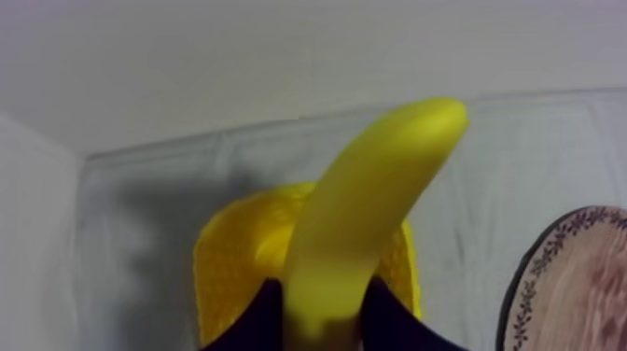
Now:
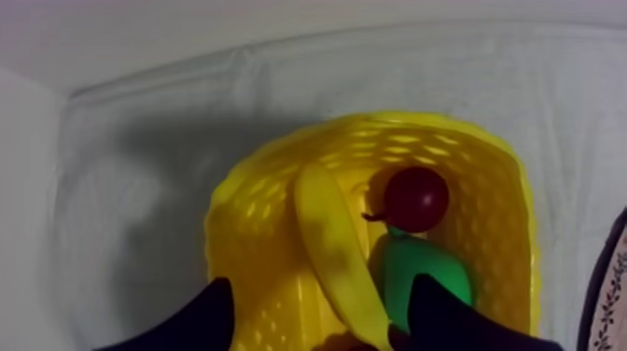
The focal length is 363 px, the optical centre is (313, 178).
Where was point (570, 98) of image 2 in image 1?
[477, 160]
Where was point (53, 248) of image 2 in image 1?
[68, 276]
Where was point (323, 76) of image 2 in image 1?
[279, 153]
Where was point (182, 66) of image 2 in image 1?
[176, 142]
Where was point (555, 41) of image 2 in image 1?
[466, 115]
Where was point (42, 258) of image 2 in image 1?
[59, 282]
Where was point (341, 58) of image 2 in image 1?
[292, 139]
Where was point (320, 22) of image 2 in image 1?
[277, 113]
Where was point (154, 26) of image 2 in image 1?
[158, 113]
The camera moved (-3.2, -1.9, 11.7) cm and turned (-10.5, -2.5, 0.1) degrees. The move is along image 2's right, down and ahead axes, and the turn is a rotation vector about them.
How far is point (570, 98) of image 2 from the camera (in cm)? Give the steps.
In image 1: (477, 160)
Lens distortion: too large to triangulate
Depth ≈ 29.2 cm
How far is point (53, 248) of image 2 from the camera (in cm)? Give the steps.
In image 1: (68, 276)
Lens distortion: too large to triangulate
Depth ≈ 32.7 cm
